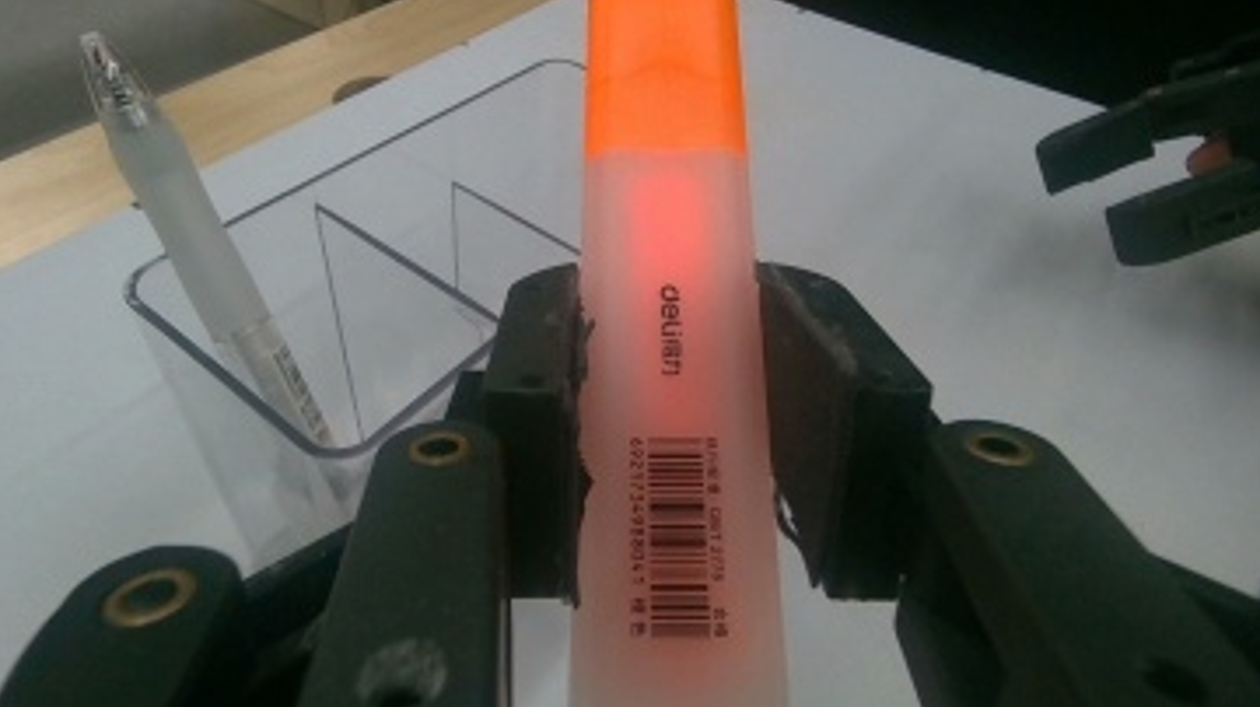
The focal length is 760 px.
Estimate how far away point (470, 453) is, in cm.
7.2
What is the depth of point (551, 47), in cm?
45.5
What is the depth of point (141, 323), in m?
0.135
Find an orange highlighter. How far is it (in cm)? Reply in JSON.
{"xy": [677, 628], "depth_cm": 8.1}
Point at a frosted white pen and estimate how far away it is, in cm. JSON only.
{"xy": [152, 152], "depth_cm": 13.0}
